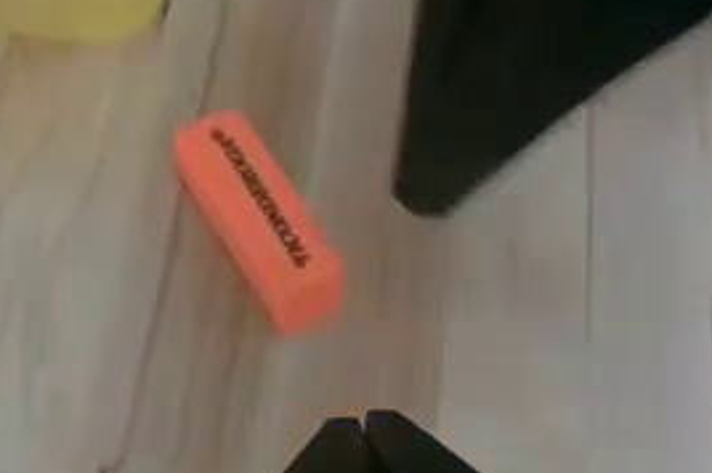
Q1. Can the hand, opened 2 in, get around the orange stick at (251, 205)? (yes/no)
A1. Yes.

Q2. How long is the orange stick at (251, 205), measured along its longest visible side in inches? Digits only.
A2. 2.4

Q3. Depth of the orange stick at (251, 205) from the viewer in inches? Digits only.
A3. 8.6

